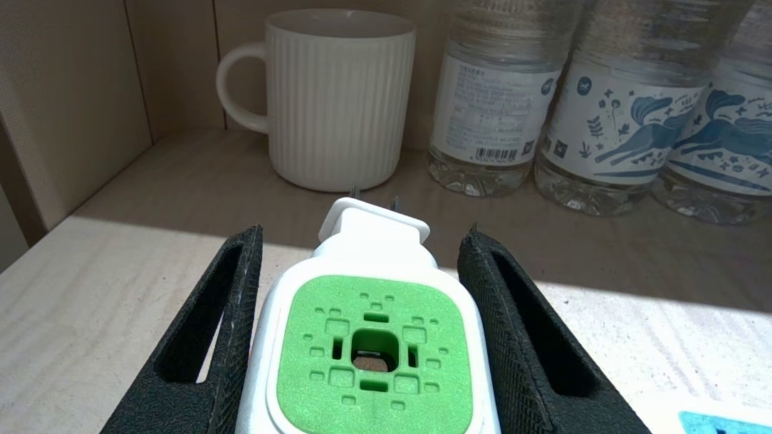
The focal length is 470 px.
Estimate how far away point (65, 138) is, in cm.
27.5
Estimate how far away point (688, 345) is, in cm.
21.3
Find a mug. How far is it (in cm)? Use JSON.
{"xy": [337, 52], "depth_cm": 26.4}
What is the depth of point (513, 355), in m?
0.081
